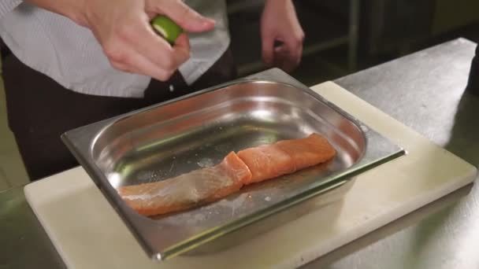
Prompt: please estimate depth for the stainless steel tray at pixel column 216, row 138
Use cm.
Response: Approximately 107.9 cm.

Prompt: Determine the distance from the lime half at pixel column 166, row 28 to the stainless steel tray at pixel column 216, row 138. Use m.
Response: Looks like 0.186 m.

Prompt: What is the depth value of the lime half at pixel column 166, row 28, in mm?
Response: It's about 949 mm away.

